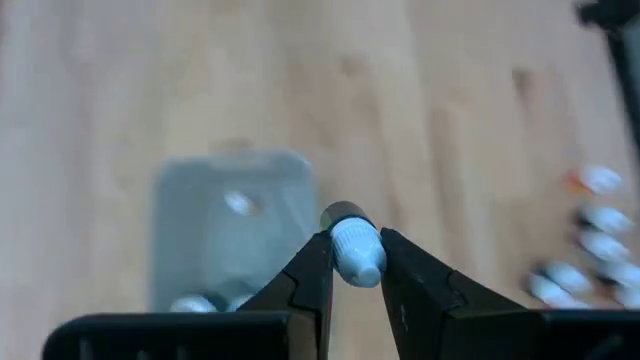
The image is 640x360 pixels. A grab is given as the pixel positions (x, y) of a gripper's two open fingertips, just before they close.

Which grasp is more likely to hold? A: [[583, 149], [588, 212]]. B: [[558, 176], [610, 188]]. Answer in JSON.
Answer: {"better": "B", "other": "blocked"}

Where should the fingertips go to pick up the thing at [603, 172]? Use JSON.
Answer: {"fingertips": [[555, 164], [618, 196]]}

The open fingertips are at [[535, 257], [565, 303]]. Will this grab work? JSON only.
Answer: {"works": true}

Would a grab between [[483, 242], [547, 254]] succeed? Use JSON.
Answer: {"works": false, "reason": "finger_hits_object"}

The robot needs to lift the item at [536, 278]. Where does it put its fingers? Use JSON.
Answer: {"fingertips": [[528, 315], [567, 249]]}

